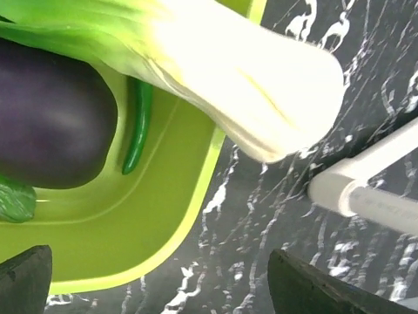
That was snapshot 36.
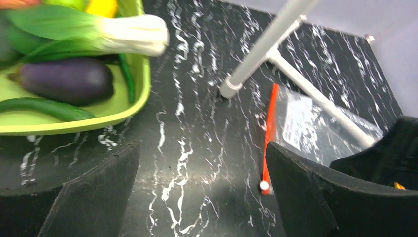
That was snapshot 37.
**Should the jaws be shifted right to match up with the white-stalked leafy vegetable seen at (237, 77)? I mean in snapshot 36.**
Yes

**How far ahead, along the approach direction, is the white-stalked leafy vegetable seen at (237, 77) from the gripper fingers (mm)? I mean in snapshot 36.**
67 millimeters

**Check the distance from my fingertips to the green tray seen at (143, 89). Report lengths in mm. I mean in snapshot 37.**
210 millimeters

